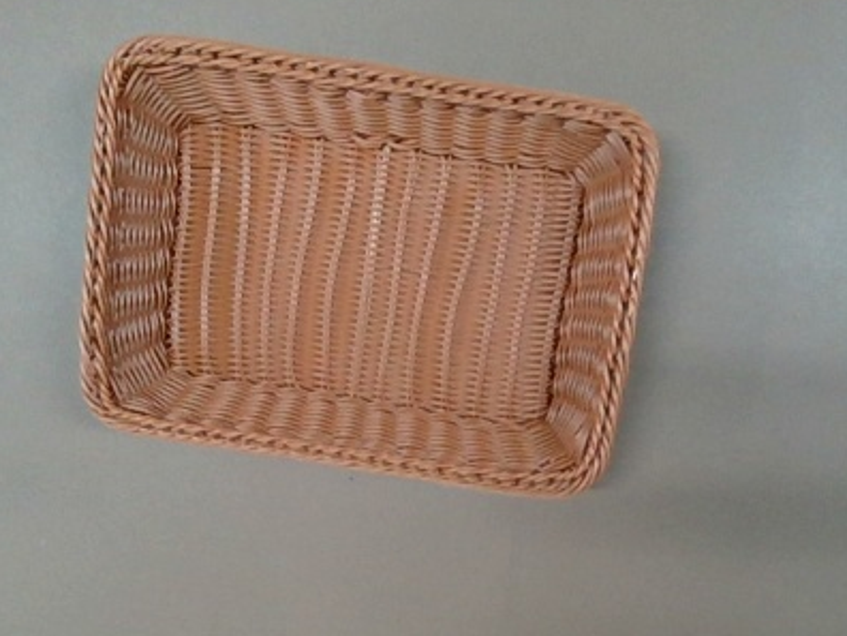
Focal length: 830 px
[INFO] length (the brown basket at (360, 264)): 34.1 cm.
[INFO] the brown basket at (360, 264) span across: 24.0 cm.
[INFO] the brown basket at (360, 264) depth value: 56.7 cm.
